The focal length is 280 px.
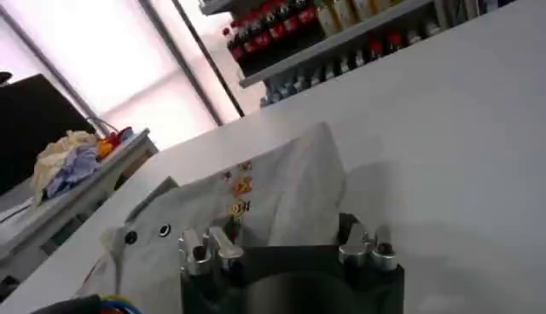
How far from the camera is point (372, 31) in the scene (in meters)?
1.238

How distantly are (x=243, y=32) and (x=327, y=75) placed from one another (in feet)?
1.376

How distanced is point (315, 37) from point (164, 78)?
59.30 inches

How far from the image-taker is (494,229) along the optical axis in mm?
153

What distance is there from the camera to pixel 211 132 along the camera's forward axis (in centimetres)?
55.7

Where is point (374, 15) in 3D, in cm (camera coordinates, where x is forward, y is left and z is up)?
(108.0, -37.7, 56.4)

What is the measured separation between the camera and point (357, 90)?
383 millimetres

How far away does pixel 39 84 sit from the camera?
123.8cm

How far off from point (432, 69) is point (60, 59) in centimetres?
297.8

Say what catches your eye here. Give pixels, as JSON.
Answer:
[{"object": "shirt", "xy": [257, 200]}]

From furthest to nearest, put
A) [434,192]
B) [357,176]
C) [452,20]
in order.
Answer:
[452,20] > [357,176] > [434,192]

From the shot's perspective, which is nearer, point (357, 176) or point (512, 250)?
point (512, 250)

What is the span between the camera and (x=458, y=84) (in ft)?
0.921

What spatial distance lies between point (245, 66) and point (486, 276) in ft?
4.326

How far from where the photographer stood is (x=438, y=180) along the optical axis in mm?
197

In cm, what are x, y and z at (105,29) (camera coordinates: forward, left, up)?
(211.4, 129.3, 100.4)

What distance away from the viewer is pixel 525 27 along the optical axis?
305 millimetres

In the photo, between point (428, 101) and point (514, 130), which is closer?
point (514, 130)
